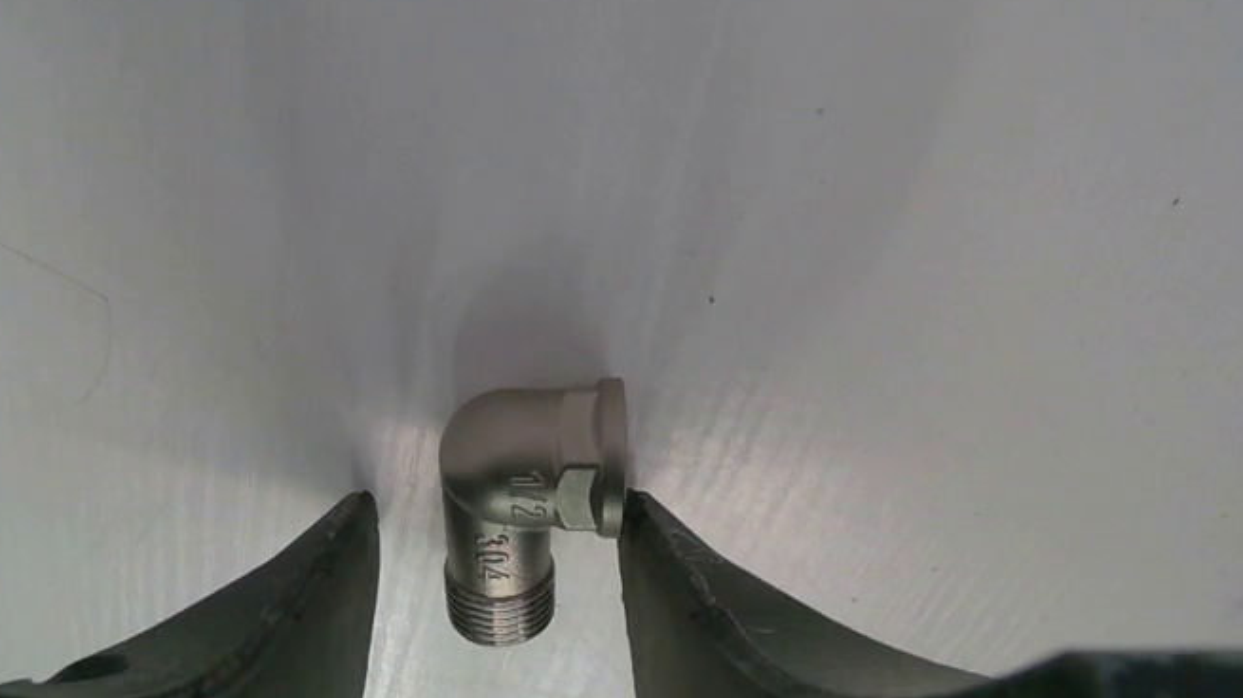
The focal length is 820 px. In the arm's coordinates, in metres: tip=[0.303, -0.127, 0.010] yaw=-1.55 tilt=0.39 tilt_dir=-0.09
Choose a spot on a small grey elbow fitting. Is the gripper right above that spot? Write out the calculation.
Small grey elbow fitting: pixel (534, 440)
Spot straight below the gripper: (498, 511)
Offset right in the image ~ 0.006 m
Offset up in the image ~ 0.021 m
Image right, in the arm's axes = (cos(yaw), sin(yaw)) = (cos(-1.55), sin(-1.55)) = (0.021, -1.000)
Image up, in the arm's axes = (-sin(yaw), cos(yaw)) = (1.000, 0.021)
Move = offset right * image right + offset up * image up = 0.006 * (0.021, -1.000) + 0.021 * (1.000, 0.021) = (0.021, -0.006) m
Target = tip + move = (0.303, -0.127) + (0.021, -0.006) = (0.324, -0.133) m
Distance to move = sqrt(0.021**2 + (-0.006)**2) = 0.022 m
Lined up (within 0.02 m)? 0.022 >= 0.02, so no
